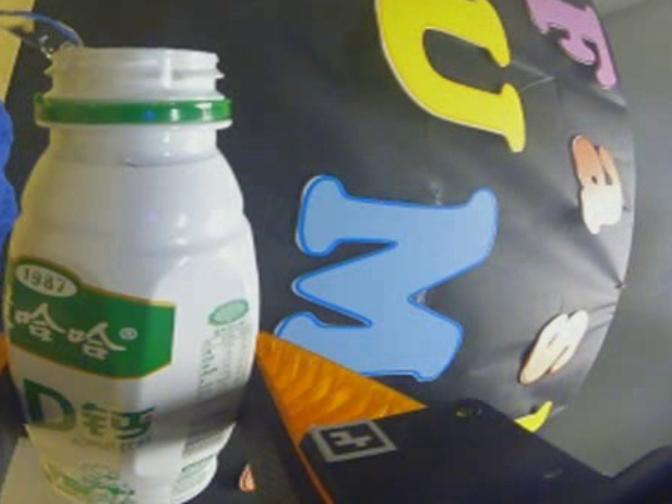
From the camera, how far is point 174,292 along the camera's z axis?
0.272 ft

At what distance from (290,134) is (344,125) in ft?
0.238

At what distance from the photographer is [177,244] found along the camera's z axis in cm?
8.2

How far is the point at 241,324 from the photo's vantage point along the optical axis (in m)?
0.104

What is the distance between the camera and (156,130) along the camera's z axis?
2.99 inches

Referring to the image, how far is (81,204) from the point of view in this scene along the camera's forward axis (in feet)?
0.240

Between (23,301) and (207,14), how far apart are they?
1.517 ft

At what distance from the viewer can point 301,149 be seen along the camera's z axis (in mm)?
512

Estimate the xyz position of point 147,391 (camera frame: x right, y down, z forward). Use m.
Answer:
(-0.038, 0.036, 0.090)

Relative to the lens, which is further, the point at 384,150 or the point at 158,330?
the point at 384,150

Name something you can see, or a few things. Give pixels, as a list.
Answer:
- white water bottle (131, 269)

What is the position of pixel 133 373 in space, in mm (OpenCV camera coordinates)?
(-40, 30, 85)

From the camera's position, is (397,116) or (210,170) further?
(397,116)

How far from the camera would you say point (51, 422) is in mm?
92

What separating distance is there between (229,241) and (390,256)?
52.0cm

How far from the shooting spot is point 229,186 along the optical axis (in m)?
0.095

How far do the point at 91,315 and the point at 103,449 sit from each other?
49 millimetres
